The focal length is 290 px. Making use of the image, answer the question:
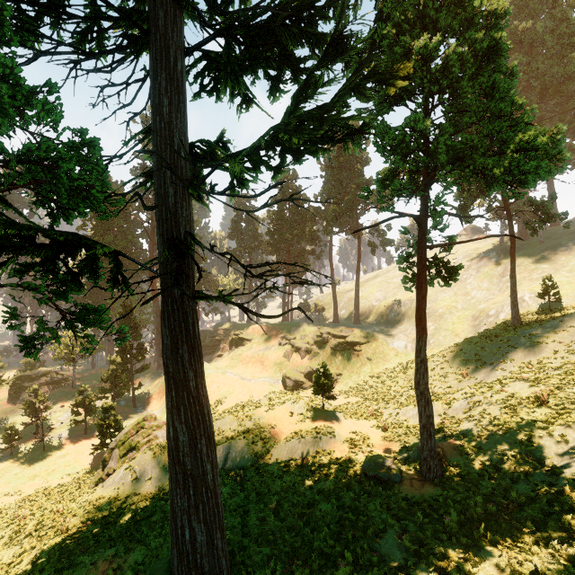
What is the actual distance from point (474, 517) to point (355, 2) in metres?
22.7

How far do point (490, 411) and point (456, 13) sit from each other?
61.5 feet

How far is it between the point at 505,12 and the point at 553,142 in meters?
5.41

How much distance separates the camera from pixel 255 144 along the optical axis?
1075 cm

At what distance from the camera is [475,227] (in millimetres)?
77625

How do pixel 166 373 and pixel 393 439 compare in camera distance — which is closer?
pixel 166 373

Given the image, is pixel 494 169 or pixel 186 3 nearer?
pixel 494 169

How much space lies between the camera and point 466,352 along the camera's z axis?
27812 mm

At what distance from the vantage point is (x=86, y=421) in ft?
131

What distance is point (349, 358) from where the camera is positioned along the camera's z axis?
4050cm

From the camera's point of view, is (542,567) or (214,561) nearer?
(542,567)

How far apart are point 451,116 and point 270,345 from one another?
136ft

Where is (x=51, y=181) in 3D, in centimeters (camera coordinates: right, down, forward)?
(-780, -352, 951)

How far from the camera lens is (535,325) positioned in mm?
25297

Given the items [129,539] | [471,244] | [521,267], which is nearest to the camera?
[129,539]

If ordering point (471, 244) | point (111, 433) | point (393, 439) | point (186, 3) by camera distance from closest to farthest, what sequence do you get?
point (186, 3)
point (393, 439)
point (111, 433)
point (471, 244)

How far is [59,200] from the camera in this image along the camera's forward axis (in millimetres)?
13250

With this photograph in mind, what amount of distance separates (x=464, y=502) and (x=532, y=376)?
11.6 metres

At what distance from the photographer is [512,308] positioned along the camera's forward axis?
28.3m

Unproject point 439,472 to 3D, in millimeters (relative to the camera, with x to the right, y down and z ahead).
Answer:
(6613, 8017, 12484)

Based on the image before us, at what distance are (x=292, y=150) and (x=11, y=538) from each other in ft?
91.1

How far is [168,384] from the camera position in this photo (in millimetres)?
10273

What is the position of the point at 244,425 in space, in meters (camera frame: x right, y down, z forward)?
(-3.23, 10.44, 21.77)
